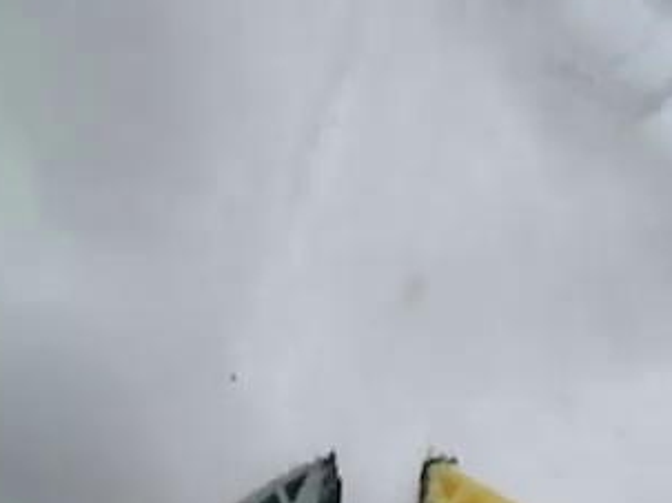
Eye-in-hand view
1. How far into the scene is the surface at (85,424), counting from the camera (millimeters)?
Looks like 185 millimeters.
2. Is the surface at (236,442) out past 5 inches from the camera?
yes
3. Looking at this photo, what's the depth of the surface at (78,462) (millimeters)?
Around 189 millimeters.
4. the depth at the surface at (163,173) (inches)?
Around 6.4 inches.
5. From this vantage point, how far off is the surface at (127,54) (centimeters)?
The surface at (127,54) sits about 15.4 centimeters away.
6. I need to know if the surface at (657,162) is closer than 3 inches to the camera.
no
